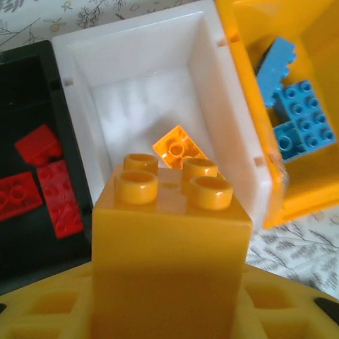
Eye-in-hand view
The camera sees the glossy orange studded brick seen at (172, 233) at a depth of 6 centimeters.
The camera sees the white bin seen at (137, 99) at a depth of 27 centimeters.
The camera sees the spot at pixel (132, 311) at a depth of 6 centimeters.
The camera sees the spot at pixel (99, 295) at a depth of 6 centimeters.
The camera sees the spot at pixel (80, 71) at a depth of 21 centimeters.
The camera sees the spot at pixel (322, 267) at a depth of 27 centimeters.
